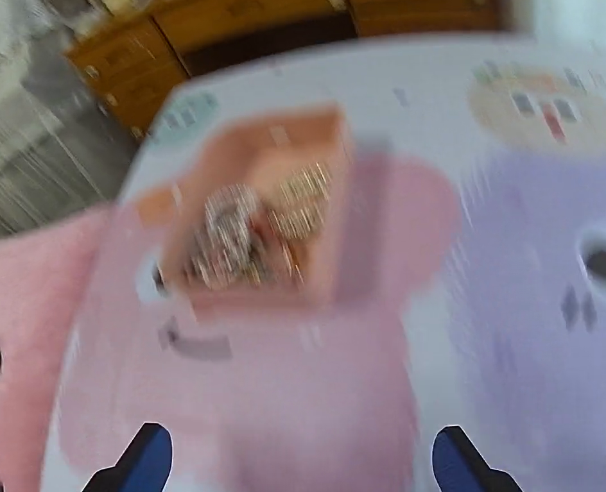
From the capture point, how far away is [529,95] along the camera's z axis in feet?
1.17

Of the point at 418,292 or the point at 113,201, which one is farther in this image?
the point at 113,201

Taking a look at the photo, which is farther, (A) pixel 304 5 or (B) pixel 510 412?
(A) pixel 304 5

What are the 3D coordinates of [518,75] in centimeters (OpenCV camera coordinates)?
(24.4, -21.3, 38.1)

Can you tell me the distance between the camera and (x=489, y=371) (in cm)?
21.9

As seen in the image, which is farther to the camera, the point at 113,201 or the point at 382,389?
the point at 113,201

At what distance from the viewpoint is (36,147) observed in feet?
4.06

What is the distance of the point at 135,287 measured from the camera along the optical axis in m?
0.36

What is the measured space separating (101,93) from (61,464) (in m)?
1.24

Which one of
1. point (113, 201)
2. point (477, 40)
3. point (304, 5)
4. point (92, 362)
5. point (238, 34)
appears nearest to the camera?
point (92, 362)

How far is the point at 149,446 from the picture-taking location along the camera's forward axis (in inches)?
3.49

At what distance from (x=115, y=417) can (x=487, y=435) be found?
286 mm

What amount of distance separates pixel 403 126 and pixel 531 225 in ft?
0.53

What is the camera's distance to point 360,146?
370mm

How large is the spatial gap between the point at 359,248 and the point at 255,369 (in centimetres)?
12.0

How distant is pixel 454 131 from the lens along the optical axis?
349mm

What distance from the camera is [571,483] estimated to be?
0.16 m

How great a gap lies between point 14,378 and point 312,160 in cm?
64.6

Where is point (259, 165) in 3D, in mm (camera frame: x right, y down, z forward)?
(-43, -83, 392)

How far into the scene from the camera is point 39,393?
520 mm

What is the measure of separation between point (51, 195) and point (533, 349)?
179.6cm

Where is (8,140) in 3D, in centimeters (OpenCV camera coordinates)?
(-113.4, -48.8, 119.6)

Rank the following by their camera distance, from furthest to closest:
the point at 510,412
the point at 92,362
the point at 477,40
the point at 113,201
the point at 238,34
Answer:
the point at 113,201 → the point at 238,34 → the point at 477,40 → the point at 92,362 → the point at 510,412
